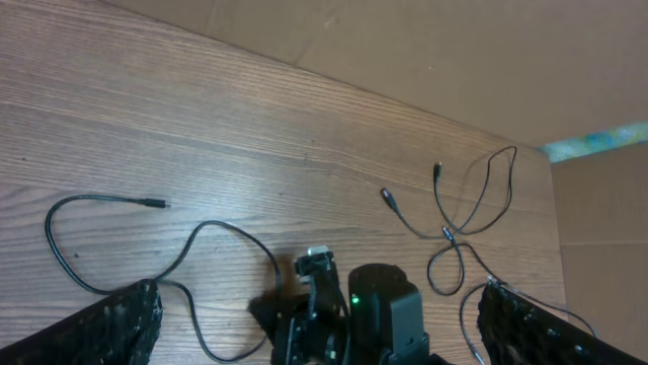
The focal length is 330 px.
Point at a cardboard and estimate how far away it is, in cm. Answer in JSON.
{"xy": [599, 180], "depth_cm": 77.4}
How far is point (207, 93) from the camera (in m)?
0.476
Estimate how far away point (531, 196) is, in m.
0.804
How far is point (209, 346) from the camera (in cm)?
41.5
